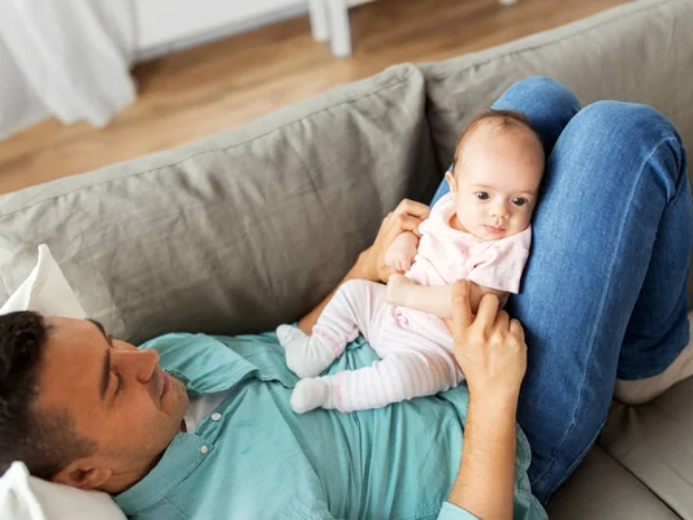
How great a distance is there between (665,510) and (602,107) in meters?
0.67

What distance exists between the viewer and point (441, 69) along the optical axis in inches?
54.5

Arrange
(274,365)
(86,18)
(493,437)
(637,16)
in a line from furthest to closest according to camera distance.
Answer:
(86,18), (637,16), (274,365), (493,437)

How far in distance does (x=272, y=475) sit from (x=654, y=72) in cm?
109

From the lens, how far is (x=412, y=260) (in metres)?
1.20

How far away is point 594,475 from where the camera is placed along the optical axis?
3.99 feet

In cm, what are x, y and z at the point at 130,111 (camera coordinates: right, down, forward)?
(-86, -59, 278)

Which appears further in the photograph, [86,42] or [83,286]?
[86,42]

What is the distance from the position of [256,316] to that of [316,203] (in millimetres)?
254

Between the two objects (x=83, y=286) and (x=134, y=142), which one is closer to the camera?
(x=83, y=286)

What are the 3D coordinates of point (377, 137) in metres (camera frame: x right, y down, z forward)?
(0.06, -0.24, 1.34)

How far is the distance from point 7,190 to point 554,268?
7.08ft

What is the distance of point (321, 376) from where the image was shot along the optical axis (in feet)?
3.88

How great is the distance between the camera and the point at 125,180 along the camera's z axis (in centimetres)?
125

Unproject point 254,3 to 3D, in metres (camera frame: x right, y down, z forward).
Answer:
(-0.39, -1.09, 2.97)

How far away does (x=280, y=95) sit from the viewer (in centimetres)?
274

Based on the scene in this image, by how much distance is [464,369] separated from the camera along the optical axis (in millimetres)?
1056

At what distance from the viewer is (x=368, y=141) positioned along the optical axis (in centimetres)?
134

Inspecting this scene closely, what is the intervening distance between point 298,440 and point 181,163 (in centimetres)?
55

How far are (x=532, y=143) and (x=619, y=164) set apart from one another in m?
0.13

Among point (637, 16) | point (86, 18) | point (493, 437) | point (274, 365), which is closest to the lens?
point (493, 437)

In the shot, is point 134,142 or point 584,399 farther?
point 134,142

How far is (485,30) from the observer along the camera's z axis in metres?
2.91
